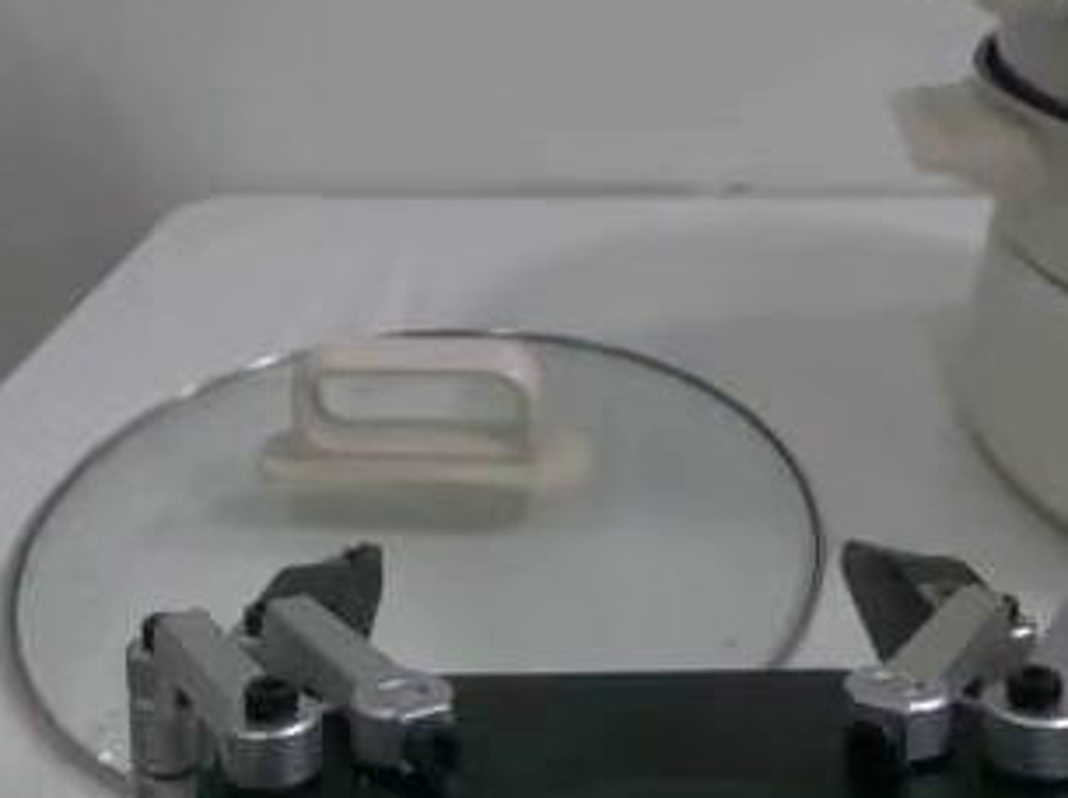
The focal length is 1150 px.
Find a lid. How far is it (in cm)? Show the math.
Location: (572, 495)
Endpoints: (5, 604), (794, 461)
Size in the image = √((794 − 5)² + (604 − 461)²) = 802 px
True size ≈ 28.6 cm
Distance from the camera = focal length × true size ÷ size in the image = 1150 × 28.6 ÷ 802 = 41.0 cm
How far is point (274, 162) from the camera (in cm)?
74.3
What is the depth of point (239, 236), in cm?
68.6
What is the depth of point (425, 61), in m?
0.71
